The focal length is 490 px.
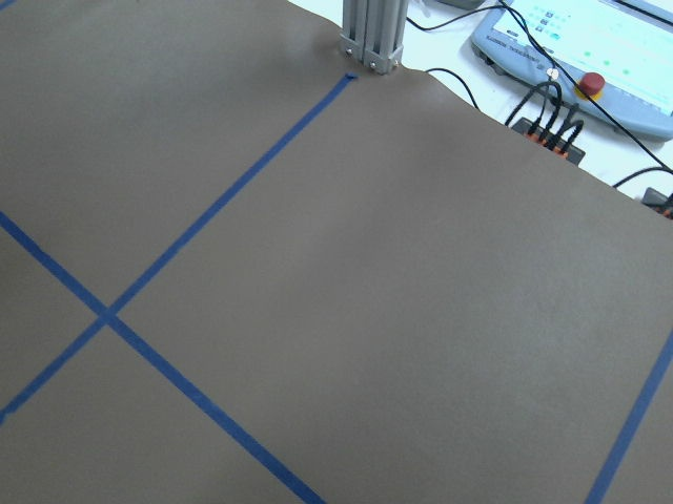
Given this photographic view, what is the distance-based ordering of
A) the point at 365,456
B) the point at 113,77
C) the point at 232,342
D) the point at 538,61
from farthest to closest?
the point at 538,61 > the point at 113,77 > the point at 232,342 > the point at 365,456

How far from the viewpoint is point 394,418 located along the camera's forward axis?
0.39 metres

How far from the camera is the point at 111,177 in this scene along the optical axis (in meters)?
0.48

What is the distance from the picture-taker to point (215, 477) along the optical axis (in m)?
0.36

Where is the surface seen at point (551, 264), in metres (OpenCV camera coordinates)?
(0.196, 0.013, 0.447)

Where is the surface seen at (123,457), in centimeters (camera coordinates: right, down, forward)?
(-16.3, 15.8, 36.9)

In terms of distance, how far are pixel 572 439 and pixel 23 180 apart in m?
0.55

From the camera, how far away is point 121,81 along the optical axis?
0.53 meters

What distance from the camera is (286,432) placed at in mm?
379

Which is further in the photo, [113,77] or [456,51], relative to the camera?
[456,51]

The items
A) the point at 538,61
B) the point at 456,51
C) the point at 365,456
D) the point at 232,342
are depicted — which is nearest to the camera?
the point at 365,456

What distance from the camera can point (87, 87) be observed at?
53.0cm

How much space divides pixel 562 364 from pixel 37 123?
1.839 ft

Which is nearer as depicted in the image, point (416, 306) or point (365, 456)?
point (365, 456)

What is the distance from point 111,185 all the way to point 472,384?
0.38 meters

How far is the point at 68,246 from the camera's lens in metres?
0.45

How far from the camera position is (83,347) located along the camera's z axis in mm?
405

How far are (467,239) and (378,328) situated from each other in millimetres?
122

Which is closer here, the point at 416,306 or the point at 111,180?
the point at 416,306

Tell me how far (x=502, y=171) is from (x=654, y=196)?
0.23 m

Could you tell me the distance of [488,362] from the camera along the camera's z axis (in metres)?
0.41

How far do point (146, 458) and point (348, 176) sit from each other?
302 millimetres

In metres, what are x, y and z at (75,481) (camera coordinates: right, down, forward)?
(-0.196, 0.173, 0.361)
